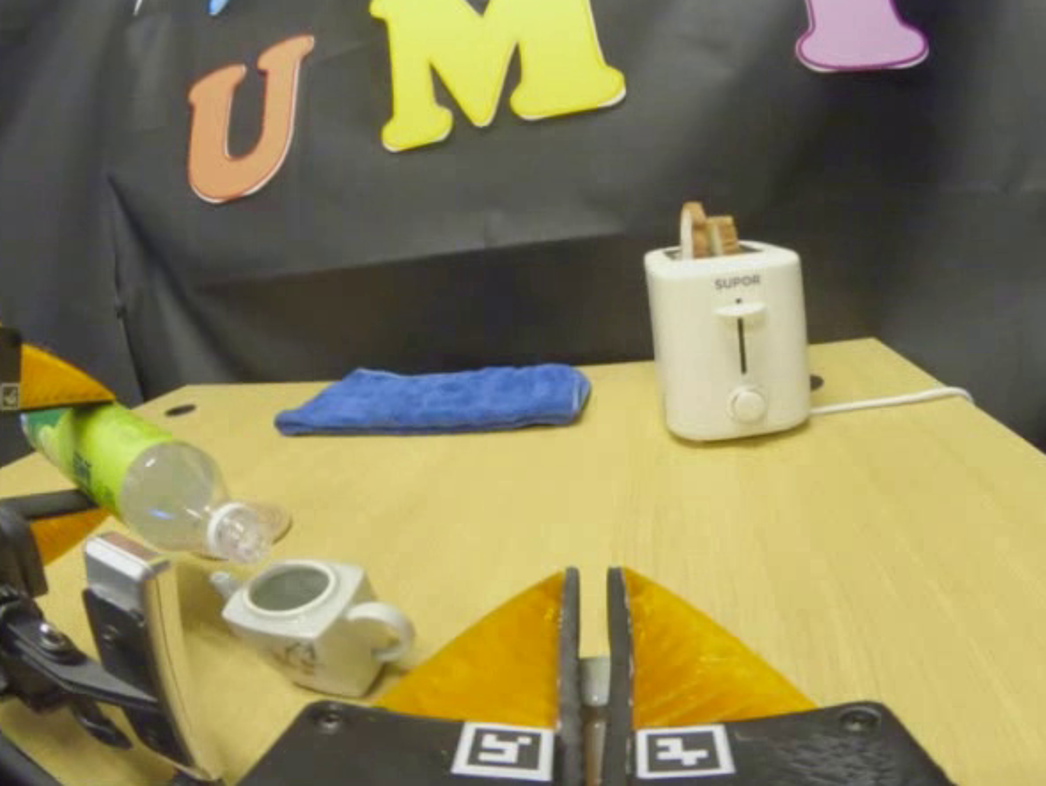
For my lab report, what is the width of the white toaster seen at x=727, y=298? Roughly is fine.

Around 0.12 metres.

